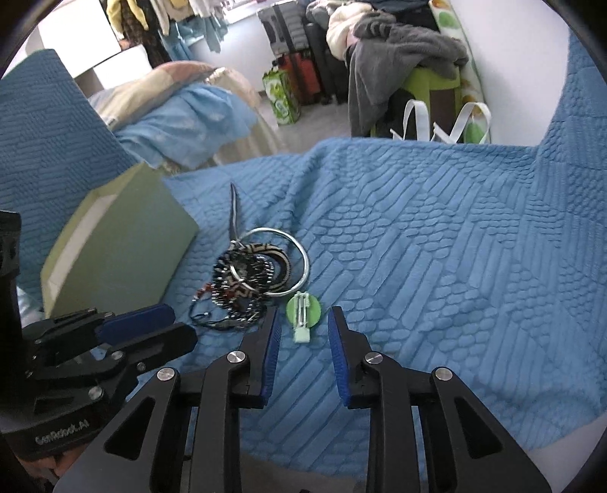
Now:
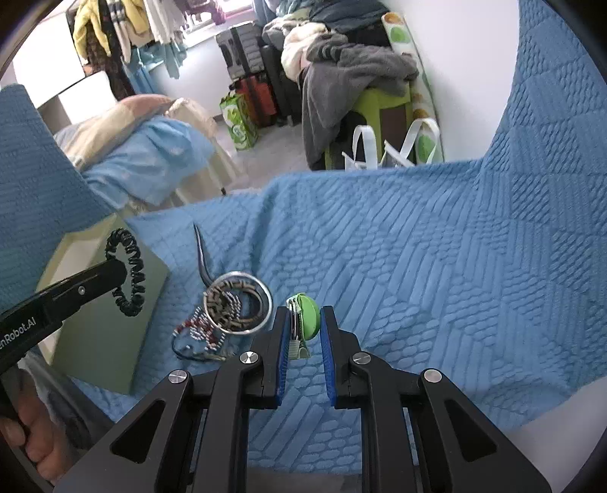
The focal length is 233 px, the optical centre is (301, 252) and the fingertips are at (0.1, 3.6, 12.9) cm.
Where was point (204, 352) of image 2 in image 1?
[223, 320]
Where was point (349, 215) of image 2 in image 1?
[404, 183]
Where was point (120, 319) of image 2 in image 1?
[137, 278]
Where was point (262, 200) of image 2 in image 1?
[309, 159]
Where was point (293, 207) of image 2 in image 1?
[343, 169]
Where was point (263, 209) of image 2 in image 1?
[310, 168]
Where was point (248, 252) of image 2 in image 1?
[289, 210]
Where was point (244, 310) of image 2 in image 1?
[275, 274]
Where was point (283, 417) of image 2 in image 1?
[310, 406]
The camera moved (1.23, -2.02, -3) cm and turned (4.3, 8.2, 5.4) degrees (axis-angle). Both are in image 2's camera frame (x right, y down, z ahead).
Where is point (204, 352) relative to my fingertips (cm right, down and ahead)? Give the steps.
In image 1: (223, 320)
Lens distortion: too large to triangulate
Estimated depth ≈ 19.5 cm
Right of the camera ≈ -9.3 cm
Down from the camera ≈ 9.7 cm
Offset = (right, down, depth) − fingertips = (-9.3, 9.7, 19.5) − (0.1, 3.6, 12.9) = (-9.4, 6.1, 6.6) cm
Between the fingers? no
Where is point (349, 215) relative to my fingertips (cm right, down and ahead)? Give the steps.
In image 1: (404, 183)
Lens distortion: too large to triangulate
Estimated depth ≈ 26.5 cm
Right of the camera = (x − centre x) × depth ÷ focal length = (349 − 301) × 26.5 ÷ 233 = 5.5 cm
Down from the camera = (y − centre y) × depth ÷ focal length = (215 − 252) × 26.5 ÷ 233 = -4.2 cm
Offset = (right, down, depth) − fingertips = (5.5, -4.2, 26.5) − (0.1, 3.6, 12.9) = (5.4, -7.8, 13.6) cm
Between the fingers? no
